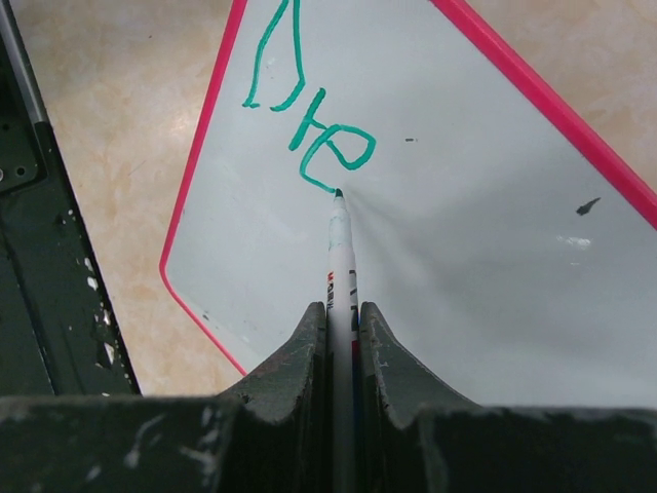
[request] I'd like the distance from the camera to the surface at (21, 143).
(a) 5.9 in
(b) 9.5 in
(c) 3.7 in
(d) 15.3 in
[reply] d
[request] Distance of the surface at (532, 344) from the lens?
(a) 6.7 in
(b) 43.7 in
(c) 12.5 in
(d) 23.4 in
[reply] a
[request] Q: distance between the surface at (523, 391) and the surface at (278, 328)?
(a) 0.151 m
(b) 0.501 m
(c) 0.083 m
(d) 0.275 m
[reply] a
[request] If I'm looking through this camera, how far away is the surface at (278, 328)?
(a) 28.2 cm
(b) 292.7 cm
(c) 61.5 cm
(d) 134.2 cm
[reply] a
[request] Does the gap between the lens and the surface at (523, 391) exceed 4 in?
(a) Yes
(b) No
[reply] a
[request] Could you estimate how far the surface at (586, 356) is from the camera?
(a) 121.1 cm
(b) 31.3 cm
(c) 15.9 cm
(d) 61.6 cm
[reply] c
